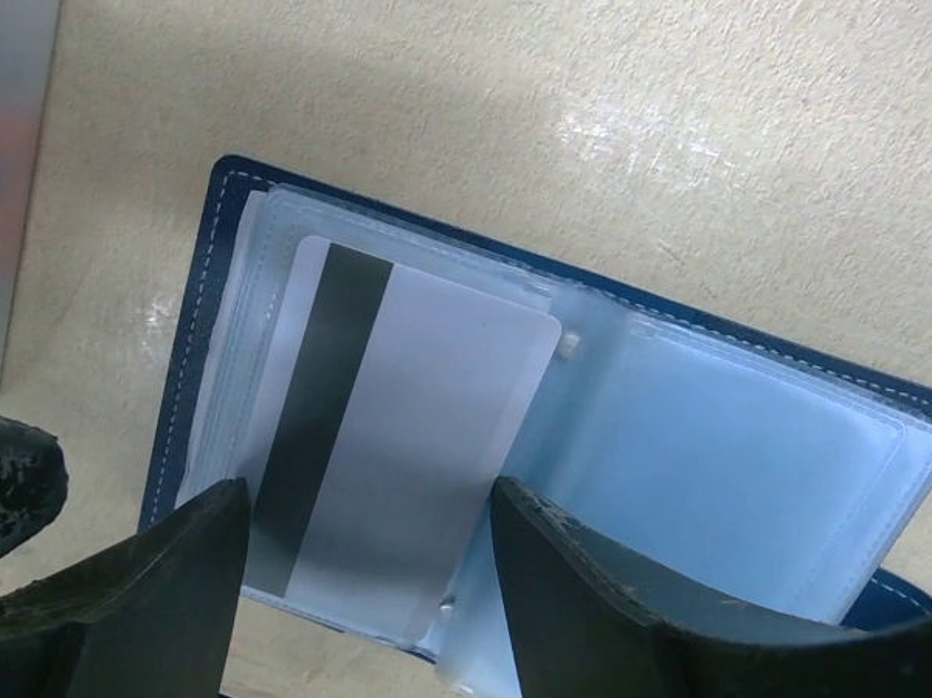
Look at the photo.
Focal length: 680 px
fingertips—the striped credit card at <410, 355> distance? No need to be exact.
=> 0.03 m
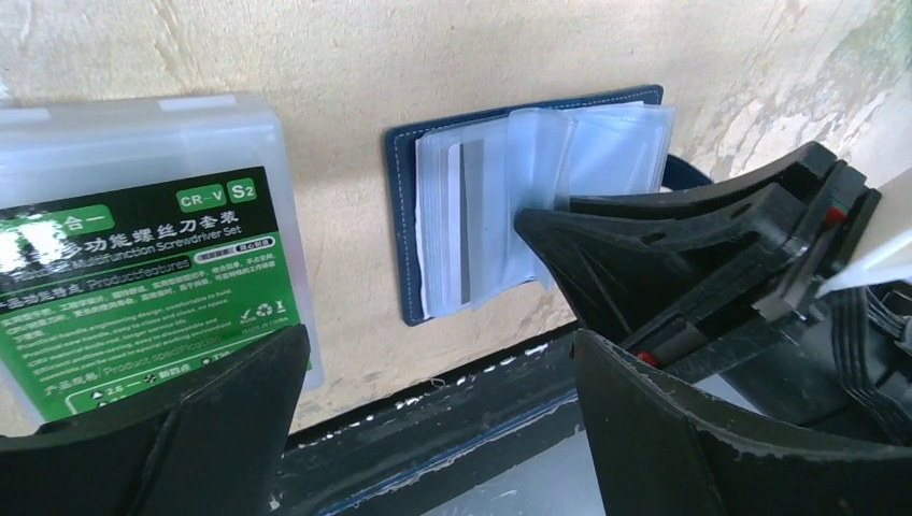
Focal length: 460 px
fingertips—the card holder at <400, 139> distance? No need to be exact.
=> 0.09 m
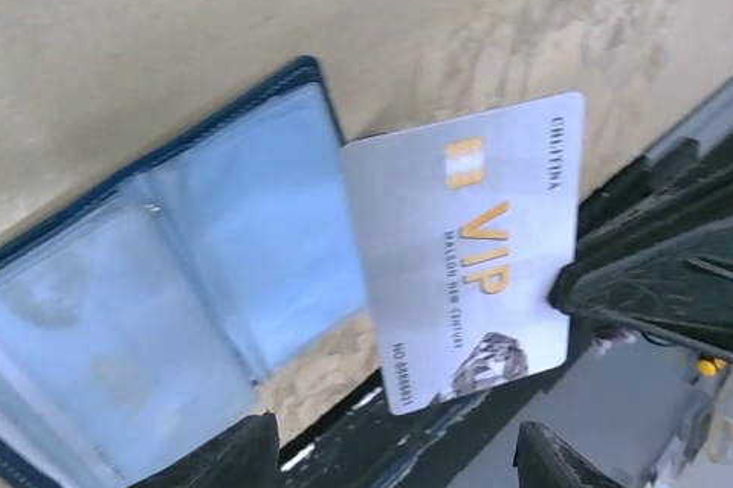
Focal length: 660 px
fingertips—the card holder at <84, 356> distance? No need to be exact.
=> 0.11 m
